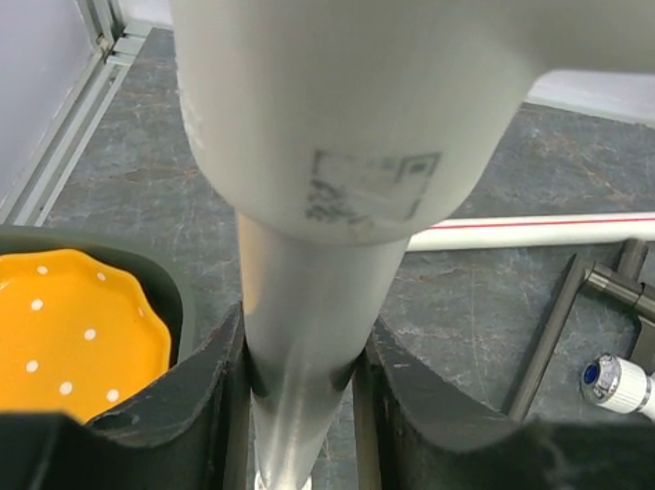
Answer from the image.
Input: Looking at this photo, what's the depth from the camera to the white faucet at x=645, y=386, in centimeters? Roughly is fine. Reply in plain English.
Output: Somewhere near 38 cm.
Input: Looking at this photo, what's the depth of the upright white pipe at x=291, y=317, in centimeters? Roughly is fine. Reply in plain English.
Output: Somewhere near 9 cm.
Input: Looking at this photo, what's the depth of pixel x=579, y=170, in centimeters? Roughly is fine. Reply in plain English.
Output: Somewhere near 52 cm.
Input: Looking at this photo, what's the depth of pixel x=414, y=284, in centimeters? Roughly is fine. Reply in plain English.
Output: Somewhere near 44 cm.
